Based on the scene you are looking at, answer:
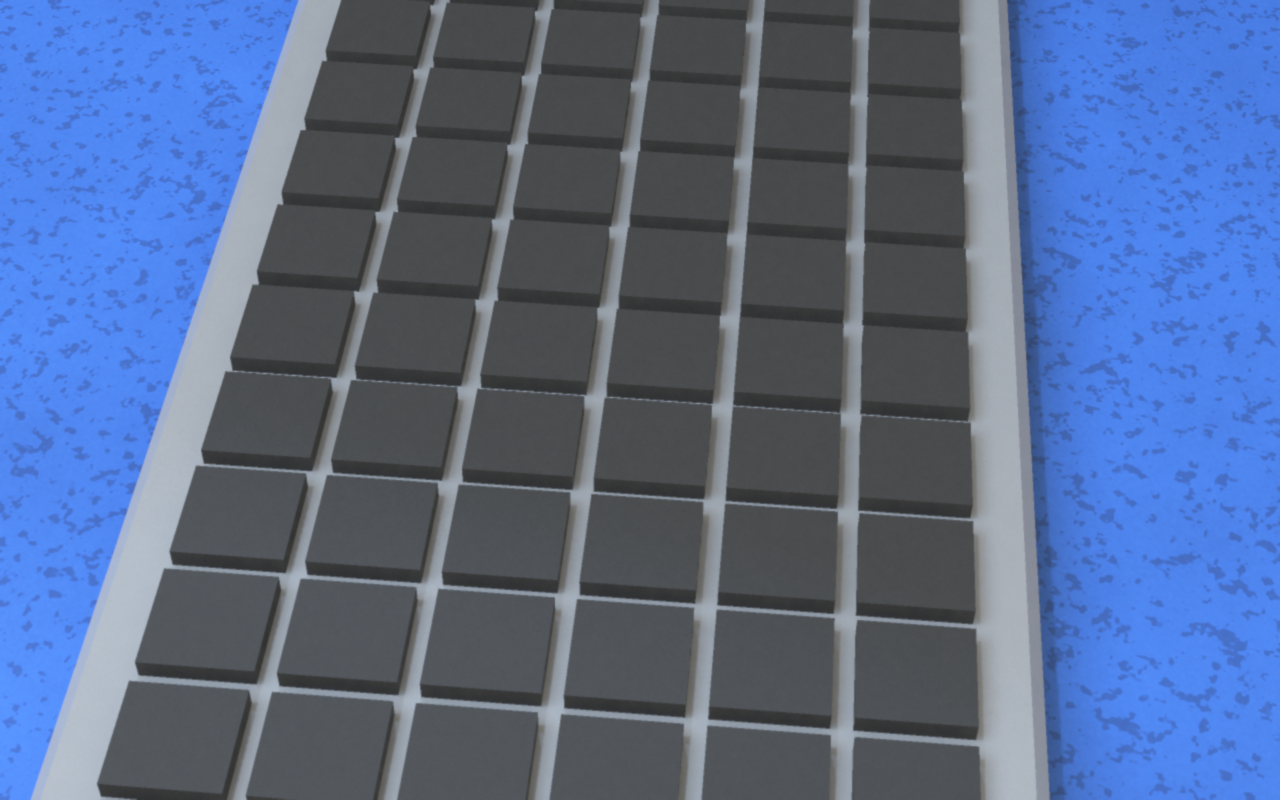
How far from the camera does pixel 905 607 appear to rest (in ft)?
0.94

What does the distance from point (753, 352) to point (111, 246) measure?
0.381ft

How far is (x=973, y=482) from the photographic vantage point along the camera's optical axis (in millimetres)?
307

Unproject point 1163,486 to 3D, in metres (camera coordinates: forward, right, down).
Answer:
(0.325, 0.080, 0.013)

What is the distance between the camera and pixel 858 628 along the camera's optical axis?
0.934 feet

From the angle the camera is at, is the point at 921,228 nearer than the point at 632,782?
No

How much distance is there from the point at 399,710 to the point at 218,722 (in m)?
0.02

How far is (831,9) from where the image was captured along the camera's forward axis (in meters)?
0.38

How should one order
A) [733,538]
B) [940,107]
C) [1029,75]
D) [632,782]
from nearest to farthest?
[632,782], [733,538], [940,107], [1029,75]

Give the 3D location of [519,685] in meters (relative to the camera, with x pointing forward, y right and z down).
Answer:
(0.278, -0.016, 0.037)

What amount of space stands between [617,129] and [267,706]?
12.5 cm

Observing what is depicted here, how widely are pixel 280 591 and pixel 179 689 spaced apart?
0.071ft

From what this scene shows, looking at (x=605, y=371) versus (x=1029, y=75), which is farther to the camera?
(x=1029, y=75)

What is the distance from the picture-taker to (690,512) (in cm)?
29.9

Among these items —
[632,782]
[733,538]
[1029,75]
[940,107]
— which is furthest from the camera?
[1029,75]

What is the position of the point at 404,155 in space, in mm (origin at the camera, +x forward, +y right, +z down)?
(357, -40, -41)

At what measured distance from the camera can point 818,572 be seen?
0.956 ft

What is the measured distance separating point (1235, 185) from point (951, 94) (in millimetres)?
54

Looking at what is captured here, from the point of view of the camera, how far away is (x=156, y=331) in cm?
34.7

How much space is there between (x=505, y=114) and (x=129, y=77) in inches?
3.15

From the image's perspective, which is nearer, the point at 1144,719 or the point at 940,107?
the point at 1144,719

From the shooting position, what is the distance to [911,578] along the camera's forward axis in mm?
291

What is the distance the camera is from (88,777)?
271 millimetres
